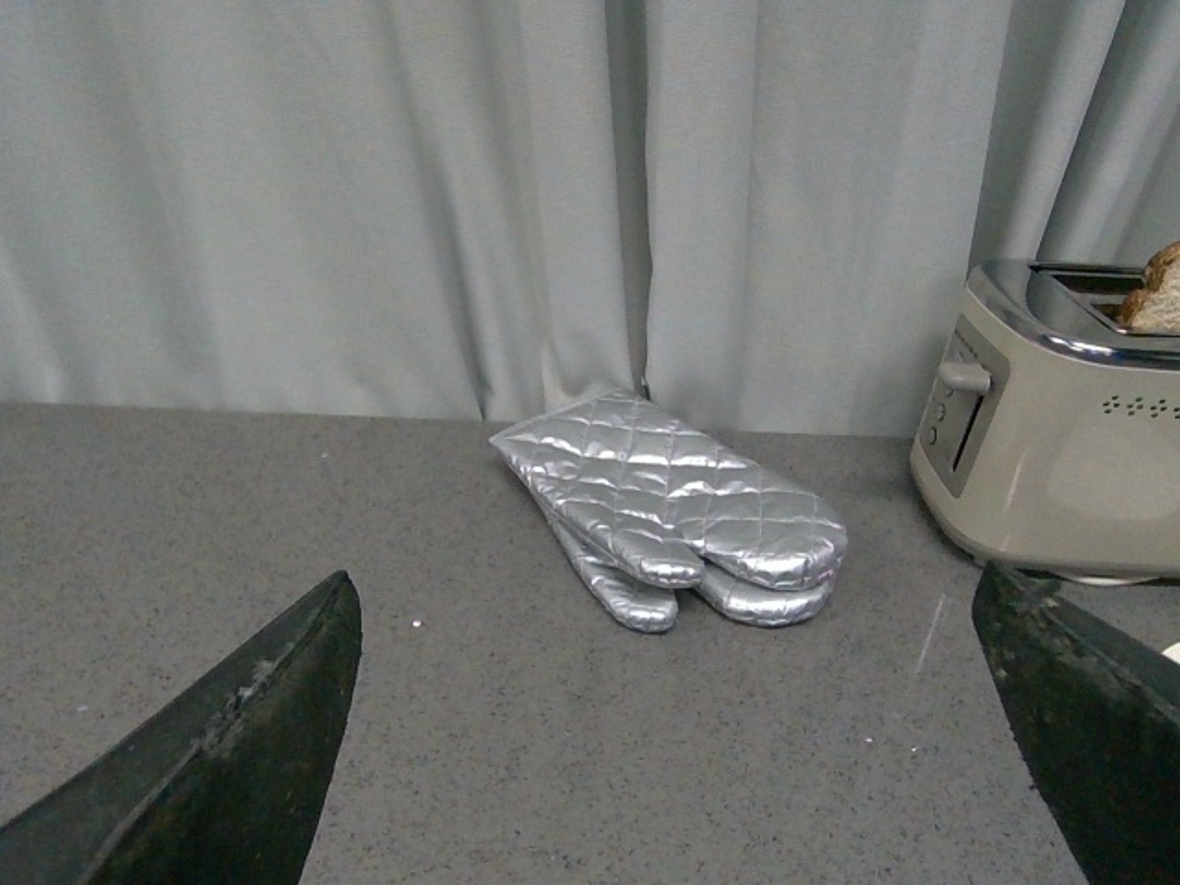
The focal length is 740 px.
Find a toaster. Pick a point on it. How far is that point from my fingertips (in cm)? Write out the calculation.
Where the fingertips would meet: pixel (663, 587), depth: about 10.2 cm
Toaster: pixel (1046, 443), depth: about 46.4 cm
Ahead = object depth - fingertip depth = 46.4 - 10.2 = 36.2 cm
Right of the fingertips: about 28.0 cm
Down from the fingertips: about -2.5 cm
Straight-line distance = sqrt(ahead^2 + right^2 + down^2) = sqrt(36.2^2 + 28.0^2 + (-2.5)^2) = 45.8 cm
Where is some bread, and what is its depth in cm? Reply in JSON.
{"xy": [1149, 312], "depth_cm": 46.4}
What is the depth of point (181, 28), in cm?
53.0
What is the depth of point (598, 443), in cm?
60.6
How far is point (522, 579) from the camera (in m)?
0.515
